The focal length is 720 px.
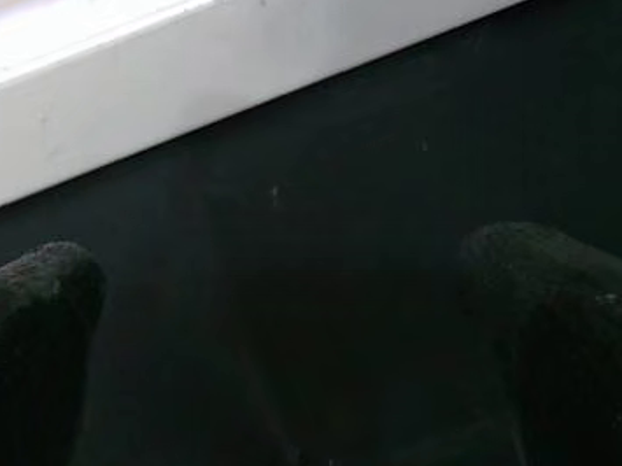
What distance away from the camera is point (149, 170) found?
0.534 feet

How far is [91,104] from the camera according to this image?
0.454ft

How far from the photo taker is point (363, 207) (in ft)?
0.516

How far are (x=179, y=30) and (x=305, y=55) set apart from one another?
0.028 meters

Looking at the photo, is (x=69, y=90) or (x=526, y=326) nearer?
(x=526, y=326)

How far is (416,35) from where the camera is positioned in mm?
156

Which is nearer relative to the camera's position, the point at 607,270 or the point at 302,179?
the point at 607,270

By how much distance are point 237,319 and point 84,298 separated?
0.056m

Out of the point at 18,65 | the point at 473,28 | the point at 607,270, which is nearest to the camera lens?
the point at 607,270

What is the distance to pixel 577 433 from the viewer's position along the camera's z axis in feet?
0.262

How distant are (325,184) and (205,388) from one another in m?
0.052

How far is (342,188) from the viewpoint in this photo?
0.525ft

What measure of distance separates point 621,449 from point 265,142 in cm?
10.9

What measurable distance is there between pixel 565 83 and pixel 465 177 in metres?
0.031

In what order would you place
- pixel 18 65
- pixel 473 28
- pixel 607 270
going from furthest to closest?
pixel 473 28, pixel 18 65, pixel 607 270

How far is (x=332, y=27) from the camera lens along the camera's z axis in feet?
0.466

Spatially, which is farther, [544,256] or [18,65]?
[18,65]

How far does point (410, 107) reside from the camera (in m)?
0.168

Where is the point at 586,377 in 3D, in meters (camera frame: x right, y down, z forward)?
(0.028, 0.015, 0.076)

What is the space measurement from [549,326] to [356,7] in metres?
0.083

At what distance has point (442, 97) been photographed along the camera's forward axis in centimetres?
16.9

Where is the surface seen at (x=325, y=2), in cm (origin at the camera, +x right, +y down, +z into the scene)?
(0.3, -4.5, 13.7)

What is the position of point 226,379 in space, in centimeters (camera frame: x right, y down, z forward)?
(-1.7, 2.9, 14.2)
